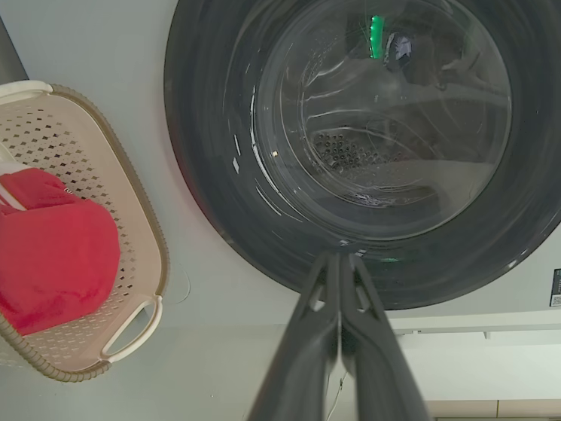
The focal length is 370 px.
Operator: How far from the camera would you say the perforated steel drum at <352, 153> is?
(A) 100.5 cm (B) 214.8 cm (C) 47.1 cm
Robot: (C)
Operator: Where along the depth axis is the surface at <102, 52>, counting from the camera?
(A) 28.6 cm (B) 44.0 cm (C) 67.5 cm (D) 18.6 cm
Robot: (B)
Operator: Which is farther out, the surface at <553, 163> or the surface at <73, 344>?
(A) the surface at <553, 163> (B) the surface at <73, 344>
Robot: (B)
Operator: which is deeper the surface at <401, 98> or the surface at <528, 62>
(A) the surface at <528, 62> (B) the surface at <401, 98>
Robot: (B)
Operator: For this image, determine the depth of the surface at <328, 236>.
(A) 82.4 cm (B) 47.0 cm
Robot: (B)
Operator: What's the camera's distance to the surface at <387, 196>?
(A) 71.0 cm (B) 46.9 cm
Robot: (B)
